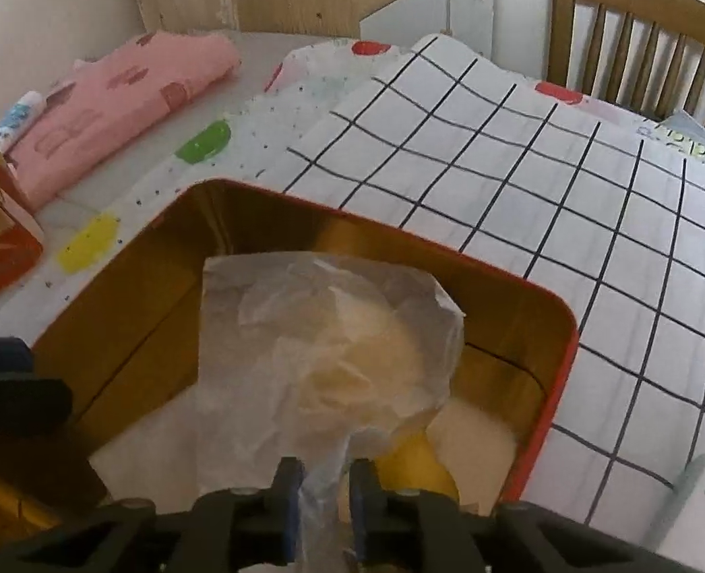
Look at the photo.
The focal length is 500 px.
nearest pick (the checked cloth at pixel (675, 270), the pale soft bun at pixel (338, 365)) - The pale soft bun
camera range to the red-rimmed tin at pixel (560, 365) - 15.5 centimeters
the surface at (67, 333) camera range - 18.6 centimeters
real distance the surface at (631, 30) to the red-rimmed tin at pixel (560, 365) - 93.0 centimeters
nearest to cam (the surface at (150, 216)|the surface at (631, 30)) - The surface at (150, 216)
